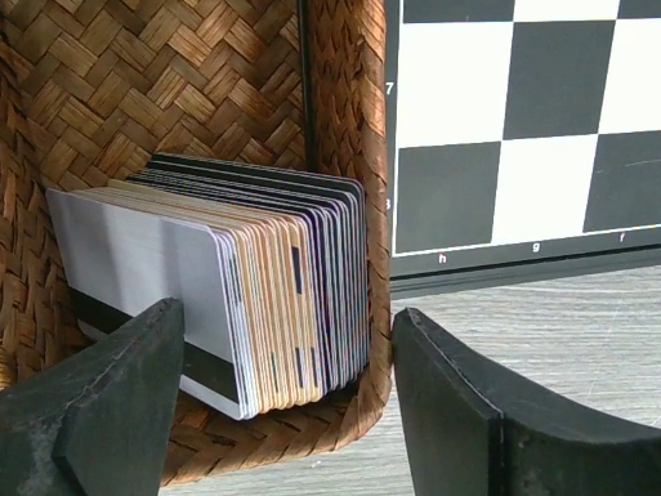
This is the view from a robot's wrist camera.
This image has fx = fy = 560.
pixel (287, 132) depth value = 20 cm.
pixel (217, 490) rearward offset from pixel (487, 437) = 17 cm.
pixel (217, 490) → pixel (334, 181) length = 17 cm.
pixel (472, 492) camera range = 8 cm.
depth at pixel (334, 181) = 15 cm.
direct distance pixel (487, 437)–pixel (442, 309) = 17 cm.
